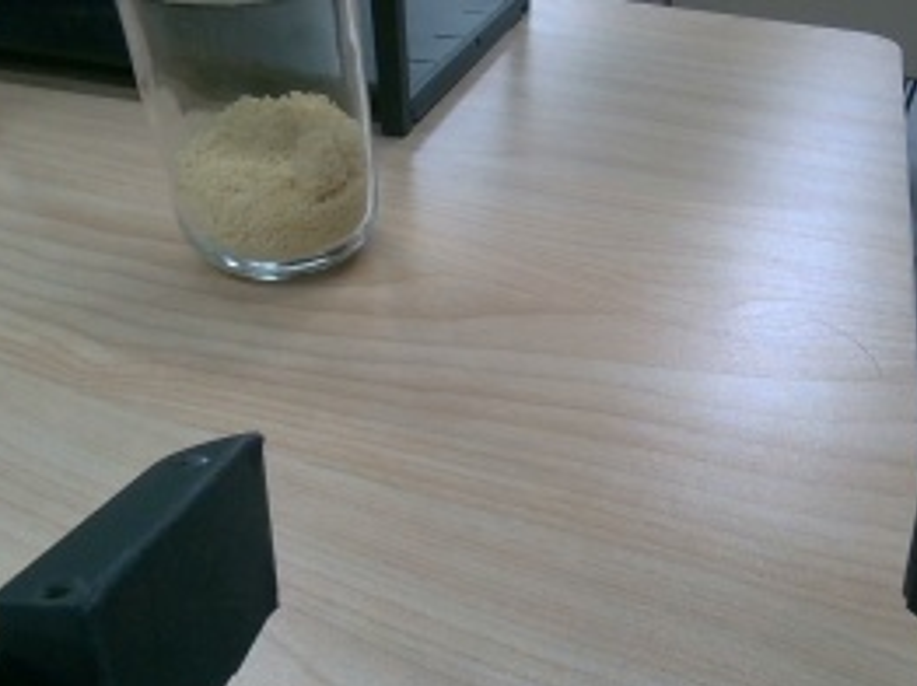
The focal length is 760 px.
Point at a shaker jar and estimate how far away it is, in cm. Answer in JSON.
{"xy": [246, 64], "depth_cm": 18.6}
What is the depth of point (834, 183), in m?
0.297
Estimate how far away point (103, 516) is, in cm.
7.5
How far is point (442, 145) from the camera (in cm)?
30.8
